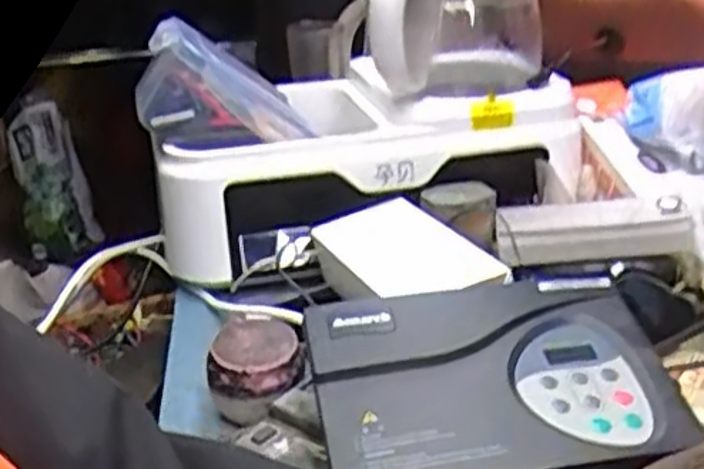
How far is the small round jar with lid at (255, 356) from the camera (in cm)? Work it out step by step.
Opposite edges: (207, 357), (303, 357)
Real span ≈ 6.3 cm
Apparent span = 303 - 207 = 96 px
Focal length ≈ 880 px
Depth = focal length · real span / apparent span = 880 · 6.3 / 96 = 57.8 cm
